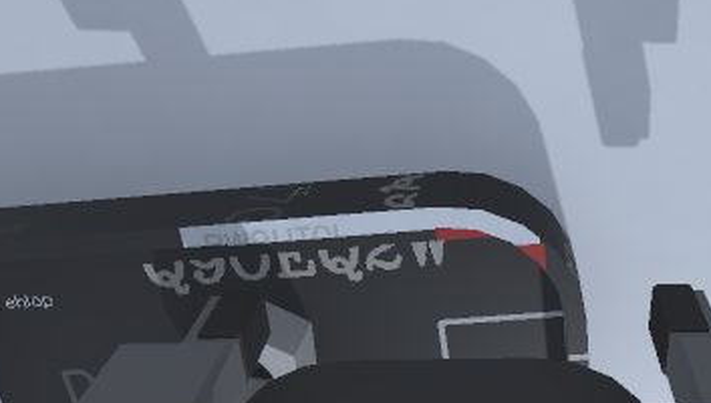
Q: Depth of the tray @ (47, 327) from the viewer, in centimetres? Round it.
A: 23 centimetres
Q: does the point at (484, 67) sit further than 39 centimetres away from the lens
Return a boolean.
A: False
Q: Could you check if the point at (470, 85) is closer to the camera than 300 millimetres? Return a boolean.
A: True
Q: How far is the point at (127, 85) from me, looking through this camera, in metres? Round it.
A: 0.20 metres
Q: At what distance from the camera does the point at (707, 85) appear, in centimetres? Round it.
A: 16 centimetres
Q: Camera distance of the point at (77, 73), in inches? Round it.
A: 8 inches
